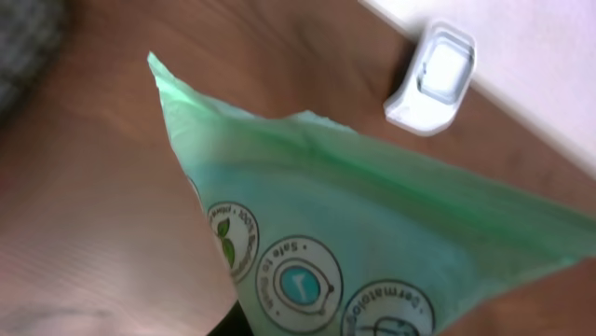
the scanner located at (433, 78) depth: 406 mm
point (447, 116) compared to point (8, 163), nearer: point (8, 163)
camera range to point (436, 68): 403 mm
point (139, 25) distance from lens: 367 mm
excess range of point (277, 58) relative to point (167, 248): 66 mm
